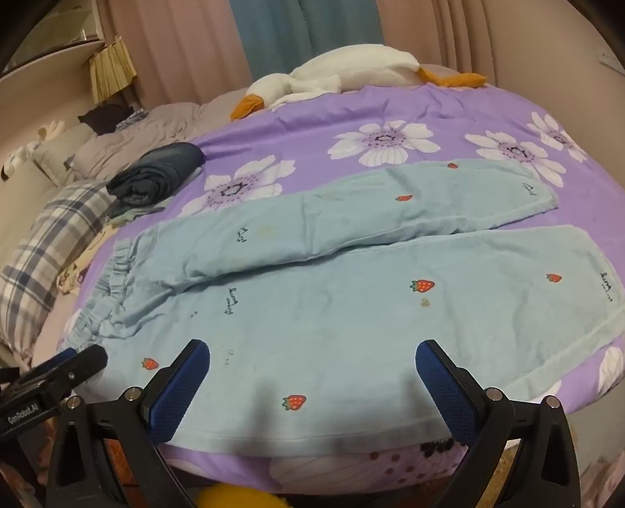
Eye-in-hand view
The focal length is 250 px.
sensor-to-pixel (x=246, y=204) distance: 30.8 centimetres
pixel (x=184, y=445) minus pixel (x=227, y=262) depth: -10.7 centimetres
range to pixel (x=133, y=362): 19.6 centimetres
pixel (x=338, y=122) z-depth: 57.0 centimetres
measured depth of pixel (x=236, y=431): 14.3 centimetres
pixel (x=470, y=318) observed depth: 16.7 centimetres
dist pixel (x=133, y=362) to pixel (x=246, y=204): 23.6 centimetres
